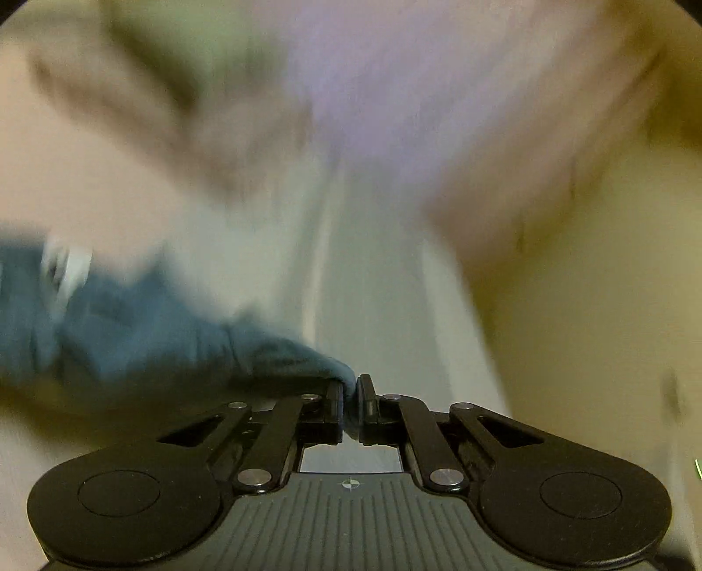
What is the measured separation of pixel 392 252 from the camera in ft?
2.390

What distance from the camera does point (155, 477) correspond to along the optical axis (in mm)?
49

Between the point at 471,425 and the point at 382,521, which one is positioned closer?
the point at 382,521

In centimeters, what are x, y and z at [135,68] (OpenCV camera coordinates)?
(-40.0, -44.3, 43.6)

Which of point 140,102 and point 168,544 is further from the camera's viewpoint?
point 140,102

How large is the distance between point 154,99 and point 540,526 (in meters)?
0.712

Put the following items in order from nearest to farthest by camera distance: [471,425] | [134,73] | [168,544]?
1. [168,544]
2. [471,425]
3. [134,73]

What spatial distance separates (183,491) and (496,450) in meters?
0.065

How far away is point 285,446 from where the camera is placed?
0.067 meters

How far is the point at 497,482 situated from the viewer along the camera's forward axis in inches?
1.97

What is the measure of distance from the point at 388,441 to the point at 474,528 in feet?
0.165

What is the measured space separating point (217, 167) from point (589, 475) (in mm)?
601

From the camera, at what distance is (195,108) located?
501 millimetres

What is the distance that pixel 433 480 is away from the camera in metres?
0.053

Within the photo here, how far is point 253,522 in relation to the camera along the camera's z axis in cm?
4.3

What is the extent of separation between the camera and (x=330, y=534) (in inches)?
1.64

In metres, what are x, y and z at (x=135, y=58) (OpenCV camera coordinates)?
(-0.404, -0.467, 0.430)
